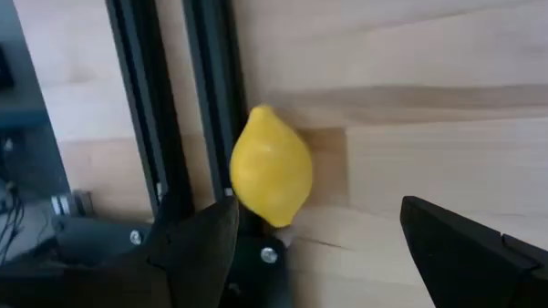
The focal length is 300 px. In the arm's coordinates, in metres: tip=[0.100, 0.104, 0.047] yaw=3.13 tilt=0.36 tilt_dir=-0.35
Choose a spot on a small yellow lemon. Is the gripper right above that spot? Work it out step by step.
Small yellow lemon: pixel (271, 166)
Spot straight below the gripper: (340, 167)
Error right in the picture: about -0.032 m
Error up in the picture: about 0.005 m
Picture right, in the arm's axes = (cos(yaw), sin(yaw)) = (cos(3.13), sin(3.13)) = (-1.000, 0.012)
Picture up, in the arm's axes = (-sin(yaw), cos(yaw)) = (-0.012, -1.000)
Move = error right * picture right + error up * picture up = -0.032 * (-1.000, 0.012) + 0.005 * (-0.012, -1.000) = (0.032, -0.005) m
Target = tip + move = (0.100, 0.104) + (0.032, -0.005) = (0.132, 0.099) m
Distance to move = sqrt(0.032^2 + (-0.005)^2) = 0.032 m
Lined up (within 0.02 m)? 0.032 >= 0.02, so no
